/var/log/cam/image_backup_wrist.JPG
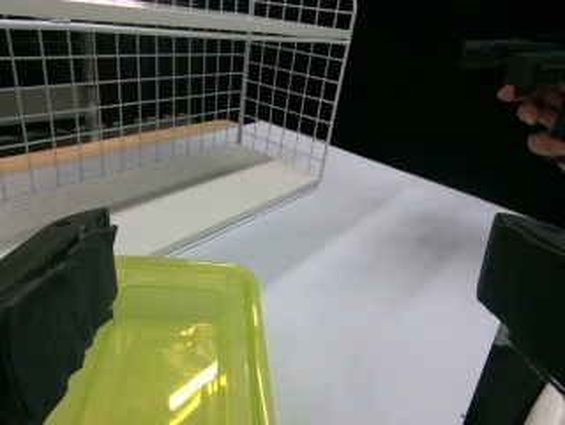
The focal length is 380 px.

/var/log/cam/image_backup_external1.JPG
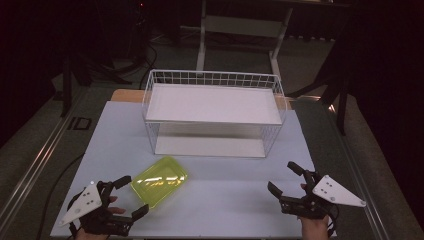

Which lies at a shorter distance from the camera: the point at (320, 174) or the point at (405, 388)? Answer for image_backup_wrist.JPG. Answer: the point at (405, 388)
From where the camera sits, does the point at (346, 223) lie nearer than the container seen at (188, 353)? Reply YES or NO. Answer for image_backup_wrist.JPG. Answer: NO
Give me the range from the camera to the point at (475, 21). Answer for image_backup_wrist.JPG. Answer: about 658 millimeters
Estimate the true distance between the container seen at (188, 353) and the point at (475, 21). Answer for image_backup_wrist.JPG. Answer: about 694 millimeters
